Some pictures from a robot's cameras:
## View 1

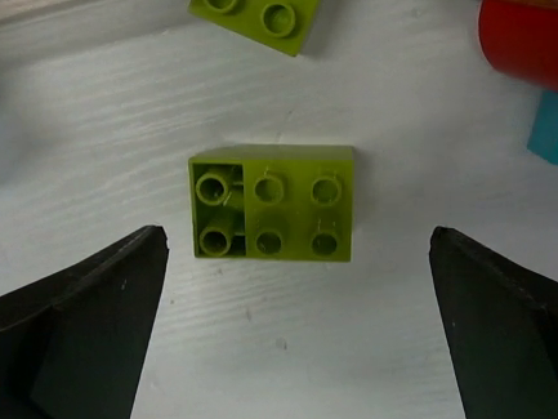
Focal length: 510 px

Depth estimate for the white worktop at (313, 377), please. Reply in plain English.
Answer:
The depth is 19.1 centimetres.
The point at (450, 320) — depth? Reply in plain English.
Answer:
Roughly 13.3 centimetres from the viewpoint.
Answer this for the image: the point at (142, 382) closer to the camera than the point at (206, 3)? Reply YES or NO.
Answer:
NO
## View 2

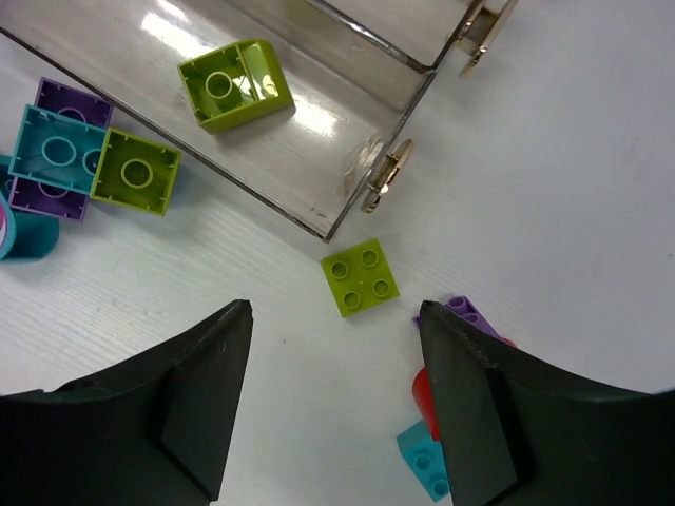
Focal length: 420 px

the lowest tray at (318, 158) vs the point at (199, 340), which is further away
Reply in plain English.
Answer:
The lowest tray at (318, 158) is the more distant one.
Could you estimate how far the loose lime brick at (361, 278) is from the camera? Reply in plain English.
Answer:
It's about 20.7 centimetres away.
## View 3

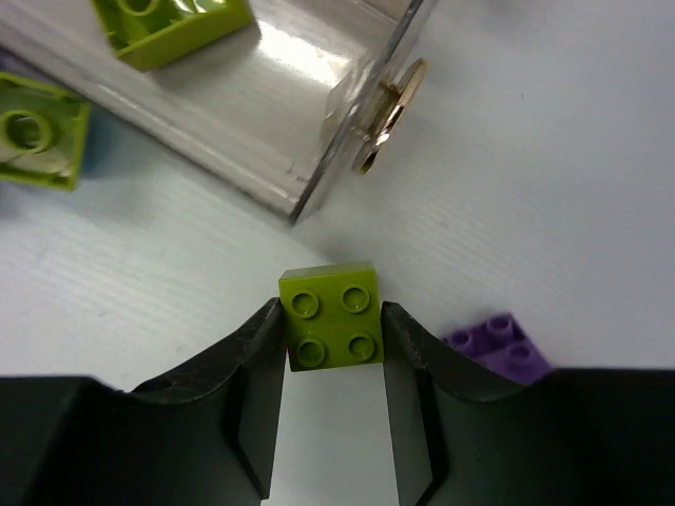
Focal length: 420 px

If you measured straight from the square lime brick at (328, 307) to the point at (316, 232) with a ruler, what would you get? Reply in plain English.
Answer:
That's roughly 4.2 centimetres.
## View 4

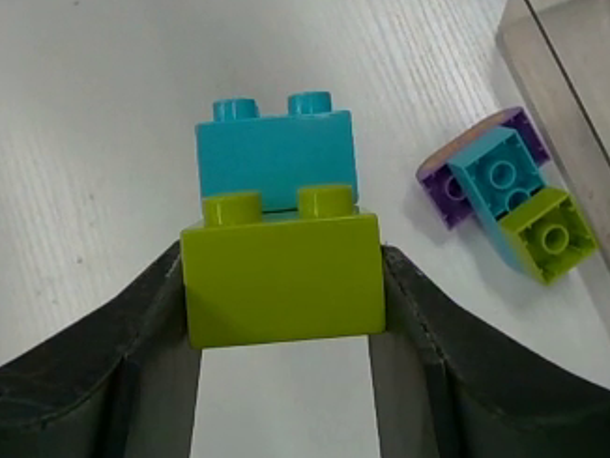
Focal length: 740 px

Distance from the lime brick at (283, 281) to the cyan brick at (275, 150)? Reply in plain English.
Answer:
Approximately 3.7 centimetres.
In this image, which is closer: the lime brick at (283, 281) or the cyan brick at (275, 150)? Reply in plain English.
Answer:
the lime brick
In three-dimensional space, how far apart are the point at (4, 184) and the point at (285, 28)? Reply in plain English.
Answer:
18.0 centimetres
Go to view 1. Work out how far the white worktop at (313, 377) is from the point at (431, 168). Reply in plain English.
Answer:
~8.8 centimetres
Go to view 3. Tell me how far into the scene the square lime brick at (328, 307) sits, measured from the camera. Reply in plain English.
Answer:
That's 13.5 centimetres.
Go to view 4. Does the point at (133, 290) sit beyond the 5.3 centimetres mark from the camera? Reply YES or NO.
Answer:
YES
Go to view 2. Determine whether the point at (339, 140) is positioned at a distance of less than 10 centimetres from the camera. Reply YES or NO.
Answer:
NO
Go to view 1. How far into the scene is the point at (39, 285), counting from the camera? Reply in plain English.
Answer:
Depth: 10.3 centimetres.
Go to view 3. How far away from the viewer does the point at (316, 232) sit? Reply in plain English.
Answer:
About 16.8 centimetres from the camera.
